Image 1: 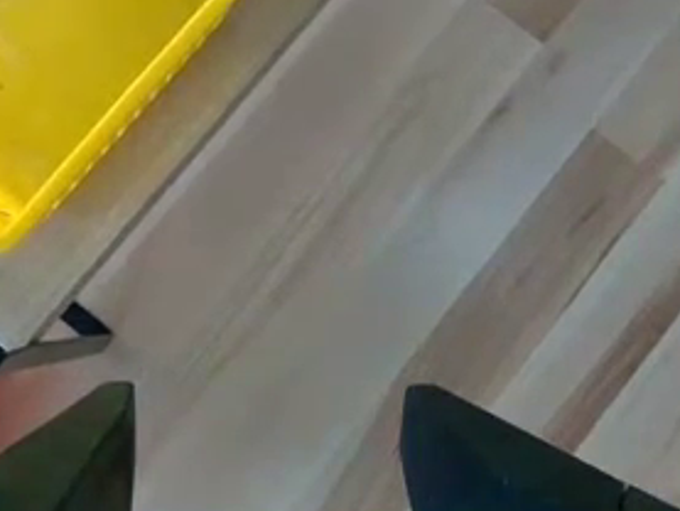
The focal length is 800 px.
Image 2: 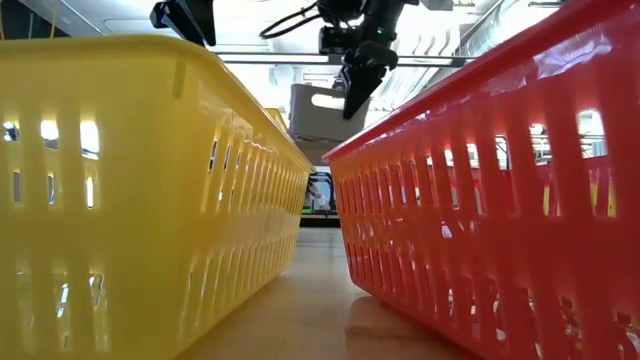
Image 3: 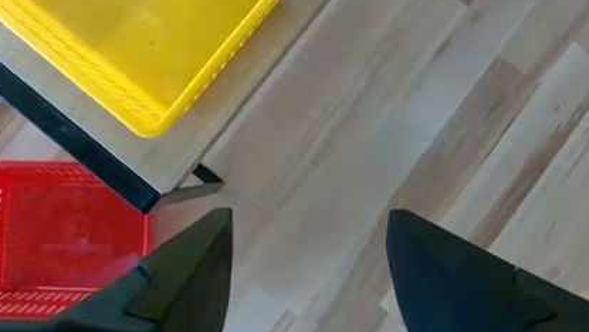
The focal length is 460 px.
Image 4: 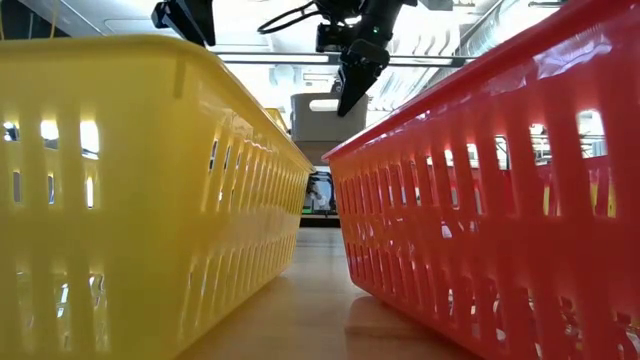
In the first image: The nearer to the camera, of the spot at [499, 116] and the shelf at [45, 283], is the shelf at [45, 283].
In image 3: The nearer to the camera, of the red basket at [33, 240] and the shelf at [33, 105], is the shelf.
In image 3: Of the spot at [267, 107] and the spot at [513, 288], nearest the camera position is the spot at [513, 288].
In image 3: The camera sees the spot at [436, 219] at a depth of 39 centimetres.
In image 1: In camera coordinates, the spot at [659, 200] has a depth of 42 centimetres.
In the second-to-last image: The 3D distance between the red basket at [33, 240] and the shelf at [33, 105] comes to 22 centimetres.
